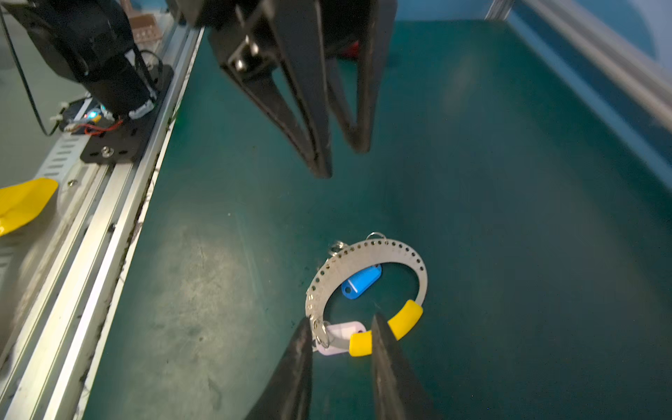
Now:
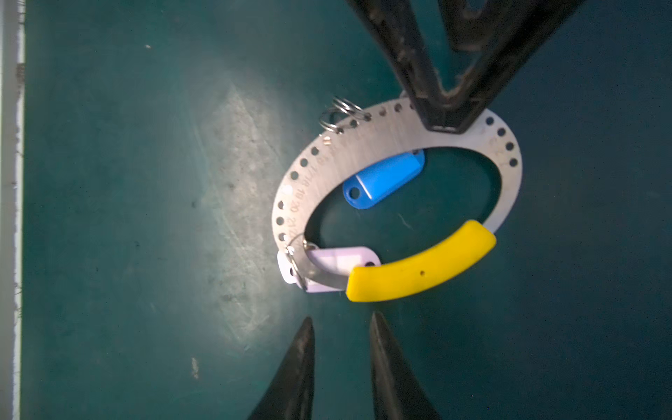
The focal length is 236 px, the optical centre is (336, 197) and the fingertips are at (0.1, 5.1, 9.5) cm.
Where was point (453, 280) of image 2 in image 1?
[406, 337]
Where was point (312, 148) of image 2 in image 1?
[326, 265]
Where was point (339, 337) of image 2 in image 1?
[346, 390]
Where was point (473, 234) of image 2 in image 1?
[411, 307]
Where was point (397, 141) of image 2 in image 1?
[368, 260]
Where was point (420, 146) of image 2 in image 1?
[379, 262]
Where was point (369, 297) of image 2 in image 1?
[363, 351]
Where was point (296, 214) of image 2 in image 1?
[318, 302]
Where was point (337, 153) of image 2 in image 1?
[339, 267]
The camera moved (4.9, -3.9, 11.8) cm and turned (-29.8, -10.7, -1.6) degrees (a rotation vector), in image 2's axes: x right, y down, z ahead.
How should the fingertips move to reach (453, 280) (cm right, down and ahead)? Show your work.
In image 1: (406, 337)
Lens distortion: small, but non-square pixels can throw off triangulation
Depth by eye ≈ 12.8 cm
Right of the camera ≈ 6.4 cm
Down from the camera ≈ 4.2 cm
From the fingertips = (right, down, depth) - fingertips = (6.4, 4.2, 12.8) - (0.1, 5.1, 9.5) = (6.3, -0.9, 3.3) cm
Between the fingers? no
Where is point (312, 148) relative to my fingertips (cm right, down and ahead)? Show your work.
In image 1: (326, 265)
Lens distortion: small
Corrected for the turn = (326, 265) rotated by (29.8, 10.7, 1.6) degrees = (371, 139)
Disparity in x = 371 - 312 = 59 px
Pixels from centre = 371 - 336 = 35 px
Depth = (focal length × move right - pixels from centre × move ahead) / disparity = (236 × 4.9 - 35 × 11.8) / 59 = (1156.4 - 413) / 59 = 743.4 / 59 = 12.6 cm
Right of the camera ≈ -1.3 cm
Down from the camera ≈ -2.4 cm
From the fingertips = (right, down, depth) - fingertips = (-1.3, -2.4, 12.6) - (0.1, 5.1, 9.5) = (-1.4, -7.5, 3.1) cm
Between the fingers? no
